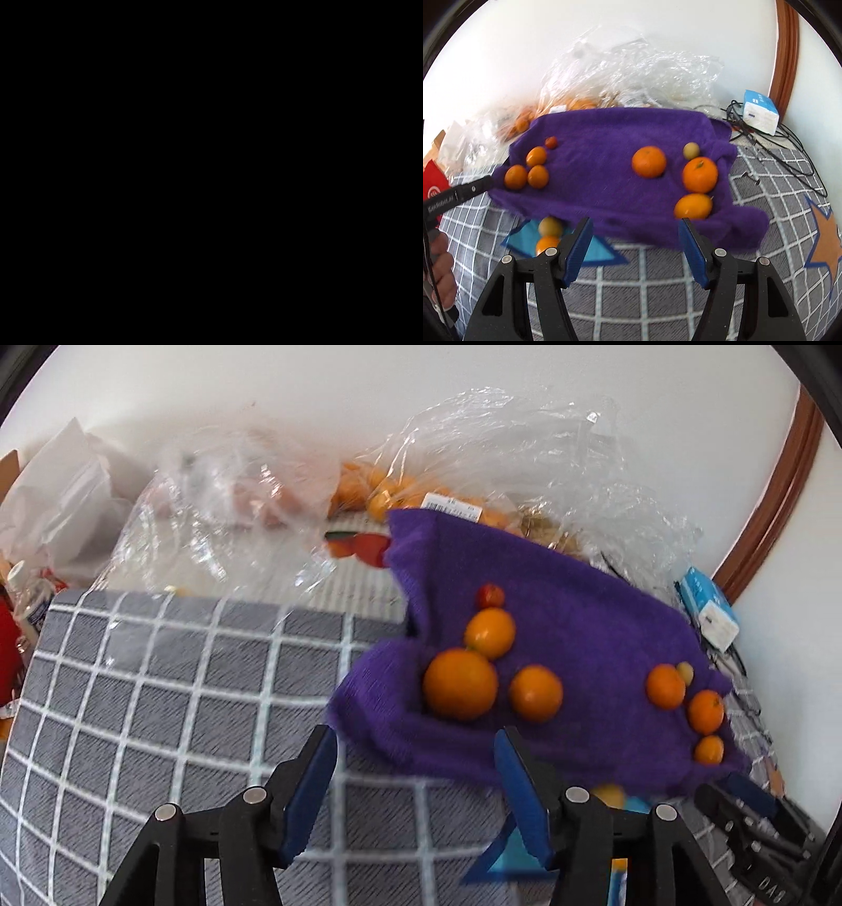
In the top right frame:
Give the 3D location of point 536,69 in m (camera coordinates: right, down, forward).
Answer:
(-0.277, -0.305, 0.312)

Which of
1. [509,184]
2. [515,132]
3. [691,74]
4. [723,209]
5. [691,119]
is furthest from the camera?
[515,132]

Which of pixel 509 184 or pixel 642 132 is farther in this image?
pixel 642 132

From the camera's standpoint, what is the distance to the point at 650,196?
7.33 inches

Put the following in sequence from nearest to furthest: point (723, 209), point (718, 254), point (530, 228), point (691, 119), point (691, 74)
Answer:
1. point (718, 254)
2. point (723, 209)
3. point (530, 228)
4. point (691, 119)
5. point (691, 74)

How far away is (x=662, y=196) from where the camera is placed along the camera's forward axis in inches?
7.24

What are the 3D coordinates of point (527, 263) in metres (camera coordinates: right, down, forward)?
(-0.056, 0.044, 0.060)

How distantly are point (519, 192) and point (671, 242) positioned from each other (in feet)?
0.723

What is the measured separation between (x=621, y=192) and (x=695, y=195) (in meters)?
0.087

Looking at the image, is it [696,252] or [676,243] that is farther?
[676,243]

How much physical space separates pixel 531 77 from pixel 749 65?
63.2cm

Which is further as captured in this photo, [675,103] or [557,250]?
[675,103]

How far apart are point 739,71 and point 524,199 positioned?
56.2 cm

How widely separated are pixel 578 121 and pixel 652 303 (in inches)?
12.13

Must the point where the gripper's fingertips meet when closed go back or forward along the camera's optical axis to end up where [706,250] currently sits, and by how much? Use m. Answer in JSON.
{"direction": "back", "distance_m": 0.055}

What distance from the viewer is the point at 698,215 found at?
143 millimetres

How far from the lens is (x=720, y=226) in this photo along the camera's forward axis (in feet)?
0.404

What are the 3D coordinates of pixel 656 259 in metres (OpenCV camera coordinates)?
(0.020, 0.079, 0.143)

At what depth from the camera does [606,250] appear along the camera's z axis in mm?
153

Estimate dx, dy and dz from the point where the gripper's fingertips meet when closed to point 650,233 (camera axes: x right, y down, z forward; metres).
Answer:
(0.013, 0.013, 0.009)

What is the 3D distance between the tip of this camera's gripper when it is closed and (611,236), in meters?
0.044

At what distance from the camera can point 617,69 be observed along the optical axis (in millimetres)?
308

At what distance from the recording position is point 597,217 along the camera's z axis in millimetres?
140

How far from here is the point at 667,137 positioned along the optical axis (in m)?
0.255

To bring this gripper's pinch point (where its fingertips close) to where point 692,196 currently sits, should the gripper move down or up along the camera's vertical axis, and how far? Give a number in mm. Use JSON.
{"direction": "up", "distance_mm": 19}

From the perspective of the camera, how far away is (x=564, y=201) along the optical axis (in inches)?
7.46
